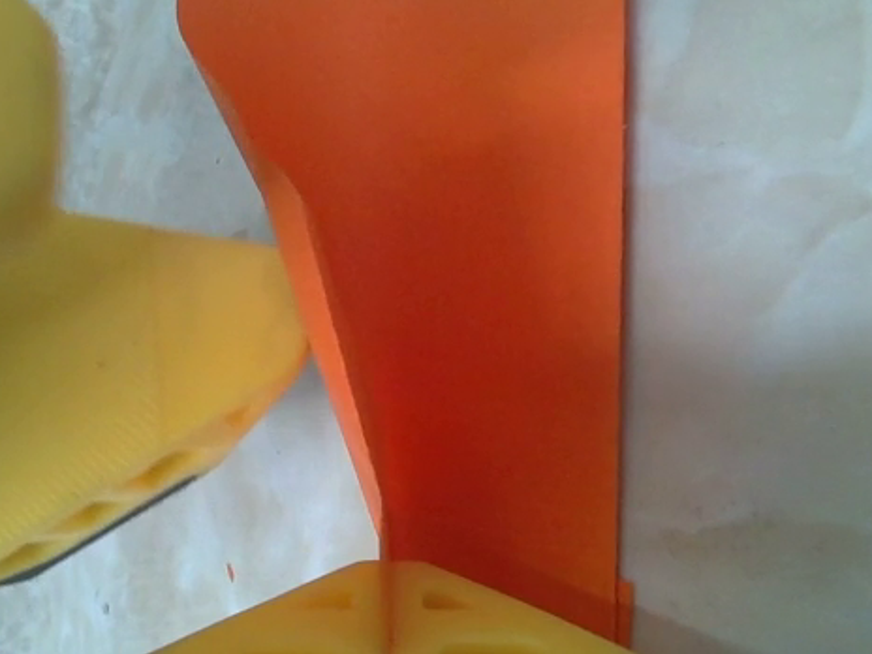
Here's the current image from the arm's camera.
Prompt: Give the two-axis move, ignoring depth, that centers the gripper on the layered orange paper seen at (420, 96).
Response: 0.4 centimetres right; 5.3 centimetres up.

Prompt: How far in front of the tool tip does the layered orange paper sit along the gripper's axis, ignoring sideways offset?
Response: 5.3 centimetres.

